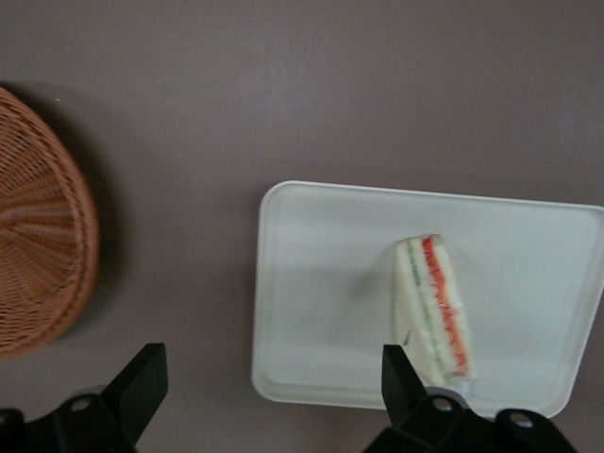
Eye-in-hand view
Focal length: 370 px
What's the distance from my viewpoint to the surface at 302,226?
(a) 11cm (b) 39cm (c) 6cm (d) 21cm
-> b
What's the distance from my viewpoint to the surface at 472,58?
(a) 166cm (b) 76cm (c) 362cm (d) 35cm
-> d
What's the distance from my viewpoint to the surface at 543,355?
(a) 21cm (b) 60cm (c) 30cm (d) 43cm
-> d
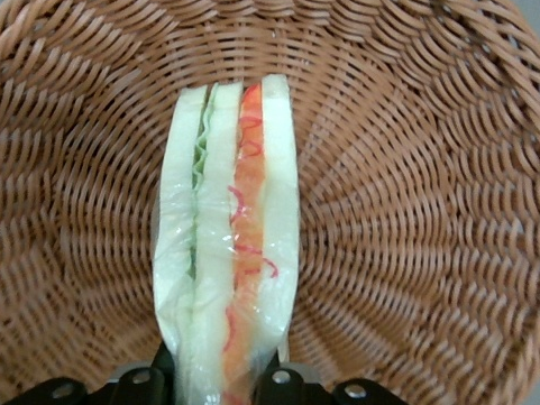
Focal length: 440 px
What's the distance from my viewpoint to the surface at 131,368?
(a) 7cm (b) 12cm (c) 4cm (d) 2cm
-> b
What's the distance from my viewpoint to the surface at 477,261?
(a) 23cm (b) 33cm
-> a
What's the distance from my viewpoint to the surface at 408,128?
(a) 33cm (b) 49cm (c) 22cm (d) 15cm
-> c
